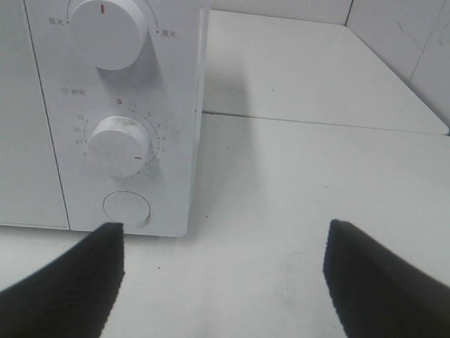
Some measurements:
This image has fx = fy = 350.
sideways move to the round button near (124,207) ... Left: 74mm
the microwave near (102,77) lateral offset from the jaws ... Left: 71mm
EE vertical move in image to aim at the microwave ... Up
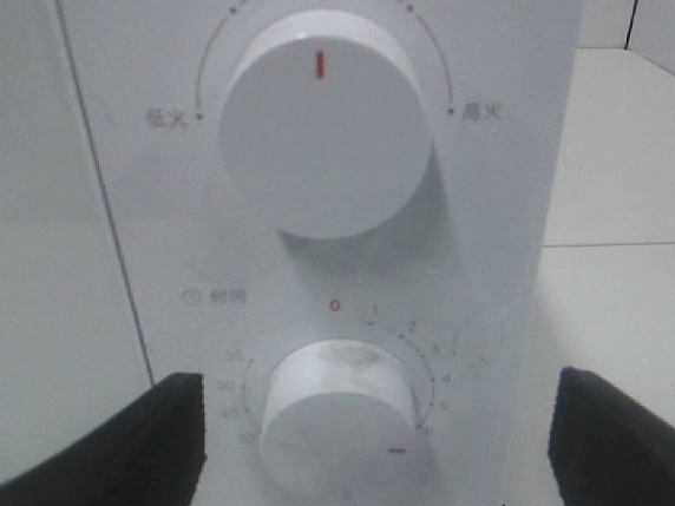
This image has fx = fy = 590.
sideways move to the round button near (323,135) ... Left: 10mm
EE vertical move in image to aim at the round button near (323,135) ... Up
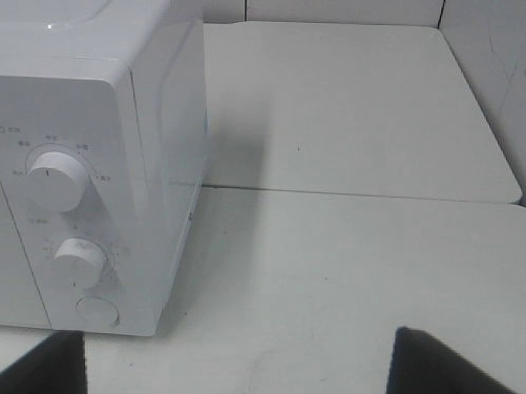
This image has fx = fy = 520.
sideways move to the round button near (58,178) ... Left: 109mm
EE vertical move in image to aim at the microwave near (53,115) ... Up
